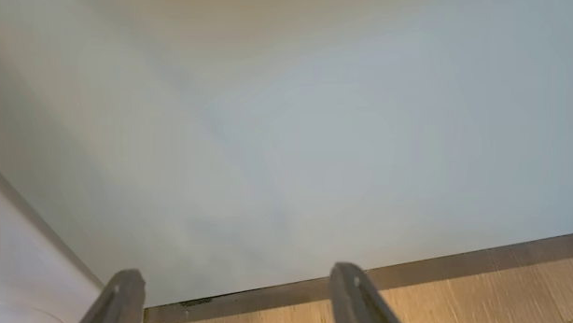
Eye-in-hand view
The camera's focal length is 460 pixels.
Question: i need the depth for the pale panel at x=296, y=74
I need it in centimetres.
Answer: The distance between the lens and the pale panel at x=296, y=74 is 22.6cm.

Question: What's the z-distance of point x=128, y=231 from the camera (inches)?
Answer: In camera coordinates, point x=128, y=231 has a depth of 11.6in.

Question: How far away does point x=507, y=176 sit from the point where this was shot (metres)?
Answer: The camera is separated from point x=507, y=176 by 0.310m.

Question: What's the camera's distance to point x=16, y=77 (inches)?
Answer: Point x=16, y=77 appears at a camera distance of 7.9in.

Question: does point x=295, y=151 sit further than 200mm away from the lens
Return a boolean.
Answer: true

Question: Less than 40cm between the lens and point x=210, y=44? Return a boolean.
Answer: true

